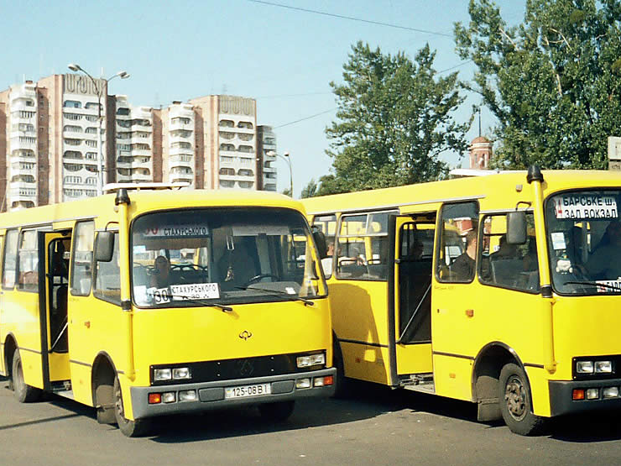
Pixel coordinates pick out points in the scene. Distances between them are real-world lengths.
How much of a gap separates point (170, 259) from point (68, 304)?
7.84 feet

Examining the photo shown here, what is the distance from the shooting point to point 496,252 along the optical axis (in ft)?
34.4

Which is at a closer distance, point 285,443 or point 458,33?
point 285,443

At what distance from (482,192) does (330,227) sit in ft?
12.5

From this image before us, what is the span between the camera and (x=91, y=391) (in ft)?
39.1

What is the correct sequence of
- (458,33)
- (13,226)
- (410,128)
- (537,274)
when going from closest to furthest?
(537,274)
(13,226)
(458,33)
(410,128)

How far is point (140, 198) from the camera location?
11029 millimetres

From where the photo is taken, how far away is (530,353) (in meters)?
9.73

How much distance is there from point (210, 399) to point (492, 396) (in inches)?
114

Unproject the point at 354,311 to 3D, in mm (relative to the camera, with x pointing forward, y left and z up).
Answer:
(13269, -563, -1007)

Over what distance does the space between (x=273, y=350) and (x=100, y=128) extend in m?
31.4

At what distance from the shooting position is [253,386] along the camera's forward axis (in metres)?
10.7

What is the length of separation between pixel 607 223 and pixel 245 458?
13.5 ft

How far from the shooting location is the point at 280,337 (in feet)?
35.8

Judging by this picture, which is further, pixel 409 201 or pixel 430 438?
pixel 409 201

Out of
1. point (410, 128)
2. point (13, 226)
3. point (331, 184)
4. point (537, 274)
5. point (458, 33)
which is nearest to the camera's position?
point (537, 274)

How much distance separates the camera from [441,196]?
38.7 ft

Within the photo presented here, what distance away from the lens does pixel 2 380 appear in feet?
59.8

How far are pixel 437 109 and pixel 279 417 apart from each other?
5379 cm

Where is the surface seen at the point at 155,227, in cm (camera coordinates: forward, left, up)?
(1086, 160, 6)

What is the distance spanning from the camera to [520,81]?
160 feet

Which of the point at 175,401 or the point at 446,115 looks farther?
the point at 446,115

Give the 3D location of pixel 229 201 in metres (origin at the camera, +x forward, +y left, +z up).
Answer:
(11.24, 0.87, 0.33)
